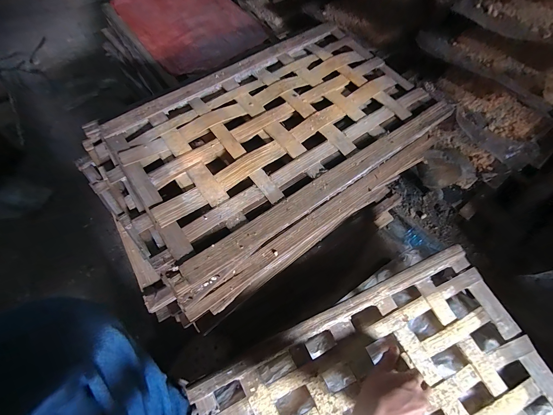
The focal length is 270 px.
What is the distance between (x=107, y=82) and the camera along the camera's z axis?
1203 millimetres

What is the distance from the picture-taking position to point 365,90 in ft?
1.643

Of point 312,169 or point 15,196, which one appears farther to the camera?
point 15,196

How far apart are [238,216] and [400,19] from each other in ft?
2.241

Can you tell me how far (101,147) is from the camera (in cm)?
47.4

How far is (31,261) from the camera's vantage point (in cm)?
76.1

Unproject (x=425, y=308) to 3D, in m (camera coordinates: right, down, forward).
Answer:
(0.268, 0.182, 0.482)

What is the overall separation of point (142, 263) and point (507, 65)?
76.3cm

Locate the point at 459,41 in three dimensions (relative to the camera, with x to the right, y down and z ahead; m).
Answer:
(0.383, -0.349, 0.563)

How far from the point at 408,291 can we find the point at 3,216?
1189mm

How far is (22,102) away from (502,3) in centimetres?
151.8

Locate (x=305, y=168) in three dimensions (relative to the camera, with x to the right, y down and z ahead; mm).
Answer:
(45, -62, 426)

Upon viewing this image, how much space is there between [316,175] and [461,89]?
0.467 m

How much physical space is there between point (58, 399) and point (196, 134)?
0.377 m

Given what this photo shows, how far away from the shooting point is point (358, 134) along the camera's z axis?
0.460m

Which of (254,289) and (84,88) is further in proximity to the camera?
(84,88)

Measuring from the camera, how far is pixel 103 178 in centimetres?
45.9

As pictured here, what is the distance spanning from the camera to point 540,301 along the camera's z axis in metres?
0.628

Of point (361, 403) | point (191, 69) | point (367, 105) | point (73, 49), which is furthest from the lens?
point (73, 49)

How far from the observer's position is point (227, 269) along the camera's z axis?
378 mm

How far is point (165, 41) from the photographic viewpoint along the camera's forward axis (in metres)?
0.829

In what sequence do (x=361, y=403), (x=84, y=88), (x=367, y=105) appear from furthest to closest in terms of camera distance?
(x=84, y=88) > (x=367, y=105) > (x=361, y=403)

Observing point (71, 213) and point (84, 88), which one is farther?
point (84, 88)
